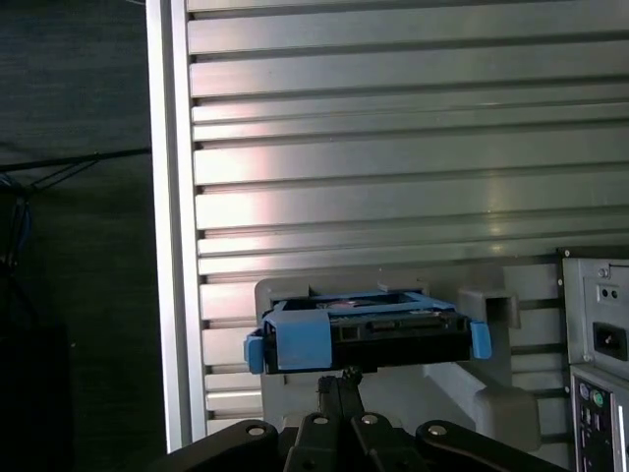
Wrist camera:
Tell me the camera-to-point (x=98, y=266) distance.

1149 mm

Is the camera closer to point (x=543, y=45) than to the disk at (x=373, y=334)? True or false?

false

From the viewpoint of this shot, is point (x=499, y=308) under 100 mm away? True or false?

false

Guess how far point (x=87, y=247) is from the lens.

1152 mm

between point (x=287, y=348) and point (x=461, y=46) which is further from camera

point (x=461, y=46)

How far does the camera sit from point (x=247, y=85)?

348 mm

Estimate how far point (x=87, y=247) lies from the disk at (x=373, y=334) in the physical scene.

1191 mm

